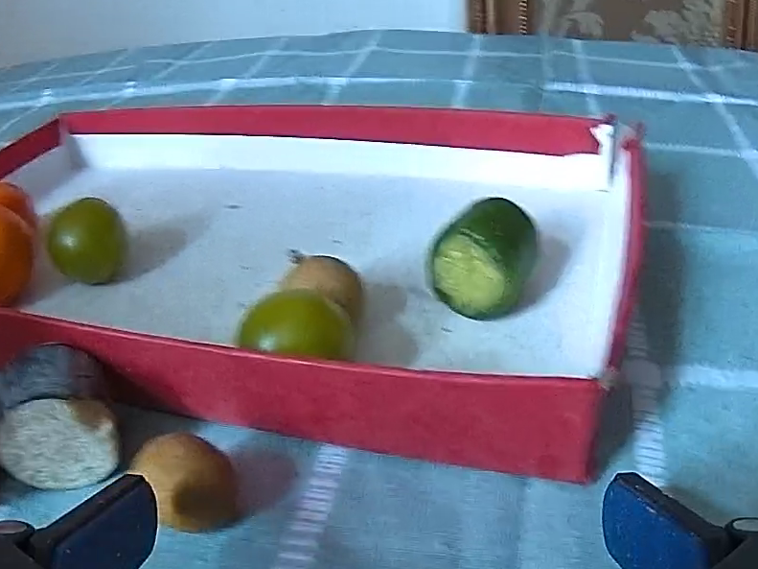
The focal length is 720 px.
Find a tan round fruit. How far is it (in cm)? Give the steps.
Location: (188, 479)
Endpoints: (164, 435), (216, 529)
Size in the image = sqrt((216 - 164)^2 + (529 - 435)^2) = 107 px
Physical size ≈ 2.6 cm
Distance = focal length * physical size / size in the image = 720 * 2.6 / 107 = 17.5 cm
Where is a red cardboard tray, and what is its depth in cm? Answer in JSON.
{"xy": [408, 407], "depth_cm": 17.6}
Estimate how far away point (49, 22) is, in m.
0.848
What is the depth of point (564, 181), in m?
0.318
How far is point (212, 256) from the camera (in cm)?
29.0
